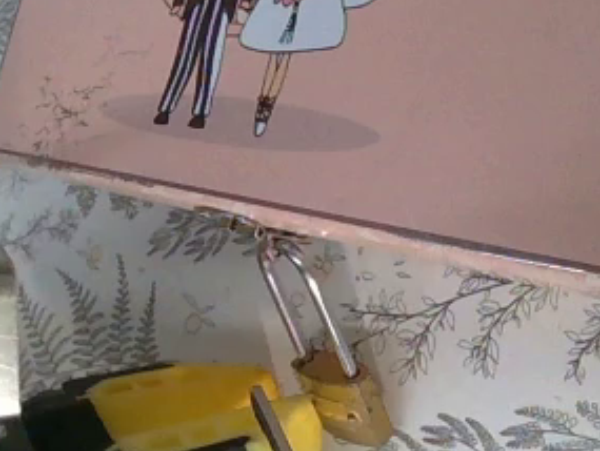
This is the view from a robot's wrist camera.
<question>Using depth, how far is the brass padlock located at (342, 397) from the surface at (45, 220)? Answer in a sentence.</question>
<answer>I'd say 20.6 cm.</answer>
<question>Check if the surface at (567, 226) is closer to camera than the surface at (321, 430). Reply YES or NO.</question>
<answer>YES</answer>
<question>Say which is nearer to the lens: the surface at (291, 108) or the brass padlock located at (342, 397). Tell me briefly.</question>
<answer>The surface at (291, 108), by the look of it.</answer>
